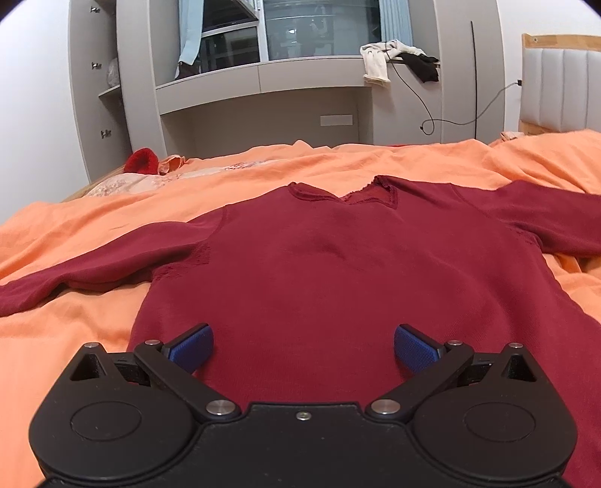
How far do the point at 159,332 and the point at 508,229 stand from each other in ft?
1.146

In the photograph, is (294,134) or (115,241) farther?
(294,134)

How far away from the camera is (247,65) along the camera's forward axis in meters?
1.364

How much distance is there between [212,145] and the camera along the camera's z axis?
81.83 inches

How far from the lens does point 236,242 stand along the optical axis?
0.949ft

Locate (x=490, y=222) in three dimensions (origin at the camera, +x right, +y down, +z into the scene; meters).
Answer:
(0.214, -0.042, 0.279)

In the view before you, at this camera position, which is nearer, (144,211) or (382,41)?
(144,211)

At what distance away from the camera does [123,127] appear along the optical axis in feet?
5.545

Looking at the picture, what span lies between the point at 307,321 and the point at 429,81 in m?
1.834

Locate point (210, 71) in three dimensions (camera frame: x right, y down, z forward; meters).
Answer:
(-0.857, -1.644, 1.949)

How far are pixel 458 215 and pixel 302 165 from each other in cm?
32.2

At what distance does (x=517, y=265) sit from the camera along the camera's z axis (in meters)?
0.205

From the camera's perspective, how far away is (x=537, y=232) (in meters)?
0.252

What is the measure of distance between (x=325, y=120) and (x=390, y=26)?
0.978 meters

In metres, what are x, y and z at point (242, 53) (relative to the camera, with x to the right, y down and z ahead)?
(-0.564, -1.759, 1.880)

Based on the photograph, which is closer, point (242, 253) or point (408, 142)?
point (242, 253)

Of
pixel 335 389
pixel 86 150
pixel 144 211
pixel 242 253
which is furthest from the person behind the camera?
pixel 86 150

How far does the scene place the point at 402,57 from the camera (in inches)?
52.67

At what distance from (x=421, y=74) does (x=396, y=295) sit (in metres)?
1.762

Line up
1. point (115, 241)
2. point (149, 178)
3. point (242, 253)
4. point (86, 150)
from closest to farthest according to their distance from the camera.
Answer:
1. point (242, 253)
2. point (115, 241)
3. point (149, 178)
4. point (86, 150)

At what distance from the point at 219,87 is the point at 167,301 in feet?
5.527

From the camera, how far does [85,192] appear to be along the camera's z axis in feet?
2.457

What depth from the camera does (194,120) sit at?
77.15 inches
